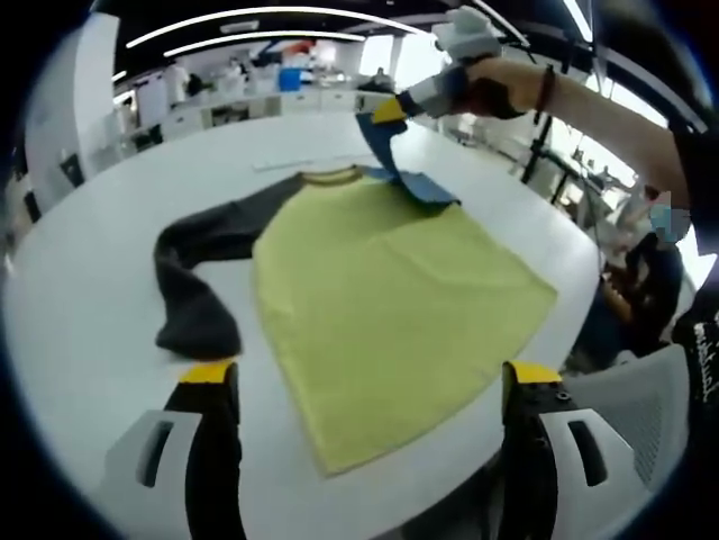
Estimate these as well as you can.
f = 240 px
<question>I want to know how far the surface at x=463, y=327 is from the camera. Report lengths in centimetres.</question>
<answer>About 22.9 cm</answer>
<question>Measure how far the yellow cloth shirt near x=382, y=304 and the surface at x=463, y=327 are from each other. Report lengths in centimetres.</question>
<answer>About 8.9 cm</answer>
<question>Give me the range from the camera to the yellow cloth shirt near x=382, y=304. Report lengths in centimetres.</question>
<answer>About 23.8 cm</answer>
